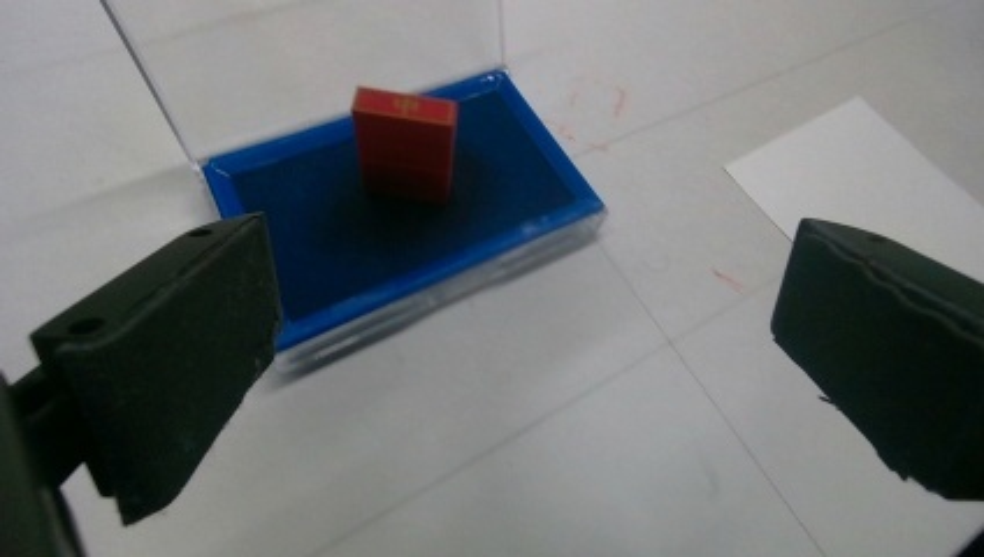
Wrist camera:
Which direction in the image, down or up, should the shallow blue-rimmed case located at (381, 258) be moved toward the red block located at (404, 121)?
up
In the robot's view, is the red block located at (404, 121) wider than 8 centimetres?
No
